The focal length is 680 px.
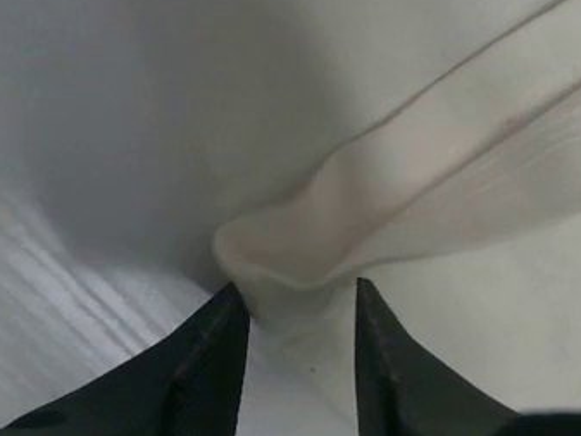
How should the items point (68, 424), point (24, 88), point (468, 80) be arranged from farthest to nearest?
point (468, 80) > point (24, 88) > point (68, 424)

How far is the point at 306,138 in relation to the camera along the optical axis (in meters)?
0.134

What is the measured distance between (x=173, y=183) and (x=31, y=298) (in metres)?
0.037

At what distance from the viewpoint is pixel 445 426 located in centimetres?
7.2

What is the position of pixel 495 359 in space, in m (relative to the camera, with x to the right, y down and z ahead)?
(0.057, 0.039, 0.185)

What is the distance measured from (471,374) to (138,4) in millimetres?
131

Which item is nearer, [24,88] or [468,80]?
[24,88]

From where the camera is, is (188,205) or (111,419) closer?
(111,419)

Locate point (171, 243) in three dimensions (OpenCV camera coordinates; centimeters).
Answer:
(-2.4, 0.5, 13.9)

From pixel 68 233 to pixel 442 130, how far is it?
0.257 feet

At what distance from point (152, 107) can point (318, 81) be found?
31 millimetres

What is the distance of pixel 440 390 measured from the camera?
8.6 centimetres

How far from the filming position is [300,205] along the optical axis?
142 mm

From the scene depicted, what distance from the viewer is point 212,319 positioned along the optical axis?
0.118 metres

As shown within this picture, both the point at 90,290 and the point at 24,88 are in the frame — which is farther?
the point at 90,290

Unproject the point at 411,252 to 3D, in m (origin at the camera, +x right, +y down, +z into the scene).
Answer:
(0.028, 0.008, 0.157)

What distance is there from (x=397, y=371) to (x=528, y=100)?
0.077m

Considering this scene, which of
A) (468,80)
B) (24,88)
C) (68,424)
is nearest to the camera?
(68,424)

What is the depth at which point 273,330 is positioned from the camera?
158 millimetres

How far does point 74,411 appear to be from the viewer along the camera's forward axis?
7.9 cm

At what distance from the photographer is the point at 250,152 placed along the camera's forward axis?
133 millimetres

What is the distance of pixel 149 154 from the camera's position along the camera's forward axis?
128 millimetres
